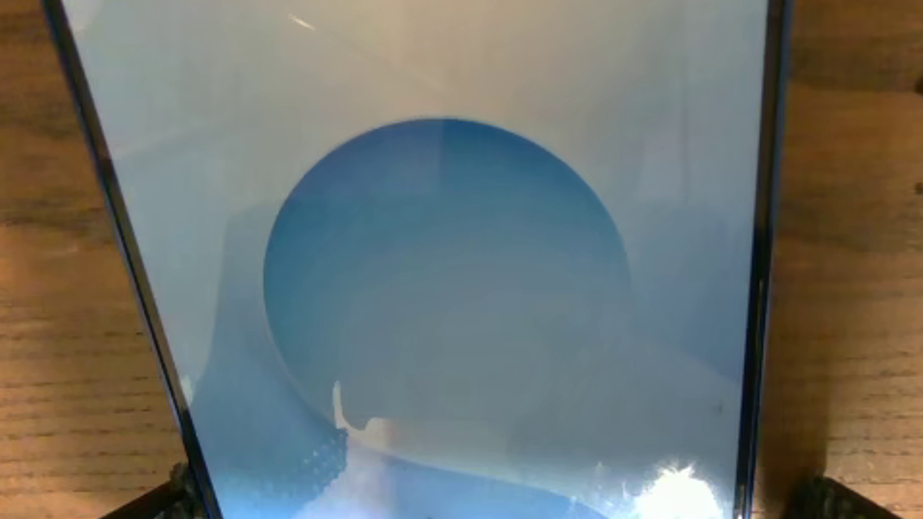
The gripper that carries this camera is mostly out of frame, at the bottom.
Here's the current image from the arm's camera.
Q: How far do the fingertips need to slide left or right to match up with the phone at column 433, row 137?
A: 0.008 m left.
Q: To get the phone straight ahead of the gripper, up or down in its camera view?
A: Up.
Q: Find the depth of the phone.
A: 0.072 m.
